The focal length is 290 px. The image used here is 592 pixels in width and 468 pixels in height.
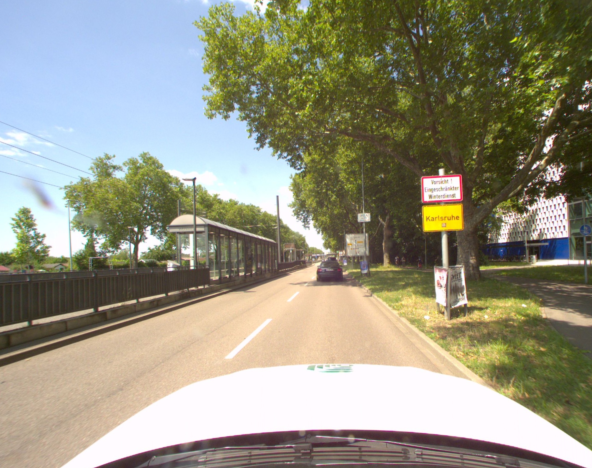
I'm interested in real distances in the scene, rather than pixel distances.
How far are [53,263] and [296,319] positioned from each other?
9977 centimetres

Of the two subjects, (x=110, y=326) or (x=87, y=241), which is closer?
(x=110, y=326)

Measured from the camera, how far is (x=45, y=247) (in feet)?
120

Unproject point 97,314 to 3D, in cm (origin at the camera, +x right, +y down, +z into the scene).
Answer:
(-464, 190, 719)

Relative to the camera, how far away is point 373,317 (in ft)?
24.2

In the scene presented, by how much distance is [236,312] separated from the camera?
881cm

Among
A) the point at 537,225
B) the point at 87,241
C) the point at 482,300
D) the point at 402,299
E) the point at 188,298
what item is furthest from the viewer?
the point at 87,241

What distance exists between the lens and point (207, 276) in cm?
1313

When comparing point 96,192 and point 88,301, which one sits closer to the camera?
point 88,301

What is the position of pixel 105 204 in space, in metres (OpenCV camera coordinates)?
(-24.48, -3.61, 40.67)

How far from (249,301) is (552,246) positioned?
45632 mm

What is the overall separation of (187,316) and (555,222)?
158 ft

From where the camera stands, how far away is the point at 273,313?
27.9ft

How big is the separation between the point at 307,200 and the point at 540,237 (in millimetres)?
35370

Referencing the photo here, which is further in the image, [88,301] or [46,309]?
[88,301]

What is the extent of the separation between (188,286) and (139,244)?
4276 cm

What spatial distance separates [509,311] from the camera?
670 cm

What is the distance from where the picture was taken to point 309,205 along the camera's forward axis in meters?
41.0

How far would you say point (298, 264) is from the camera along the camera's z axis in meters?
46.0

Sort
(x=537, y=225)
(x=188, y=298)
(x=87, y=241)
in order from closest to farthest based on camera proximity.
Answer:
1. (x=188, y=298)
2. (x=537, y=225)
3. (x=87, y=241)

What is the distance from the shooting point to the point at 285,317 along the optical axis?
7.84m

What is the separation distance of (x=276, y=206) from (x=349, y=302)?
24798 millimetres

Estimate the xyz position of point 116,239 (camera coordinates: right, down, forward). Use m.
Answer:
(-23.90, 0.97, 41.65)
